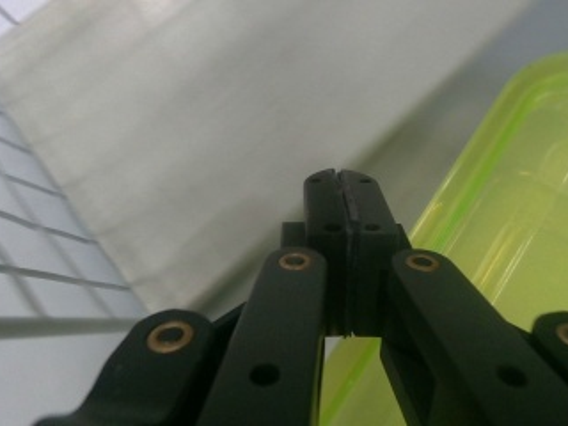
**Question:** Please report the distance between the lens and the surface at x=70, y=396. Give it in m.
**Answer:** ~0.143 metres

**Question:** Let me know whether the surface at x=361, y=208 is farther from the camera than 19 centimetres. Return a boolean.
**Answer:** false

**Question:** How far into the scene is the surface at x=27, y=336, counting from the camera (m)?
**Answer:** ~0.153 metres

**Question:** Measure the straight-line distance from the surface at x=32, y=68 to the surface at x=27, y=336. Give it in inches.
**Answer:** ~4.4 inches

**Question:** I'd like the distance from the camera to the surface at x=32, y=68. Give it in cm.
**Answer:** ~17.2 centimetres

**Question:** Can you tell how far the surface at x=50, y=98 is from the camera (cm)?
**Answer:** ~16.6 centimetres

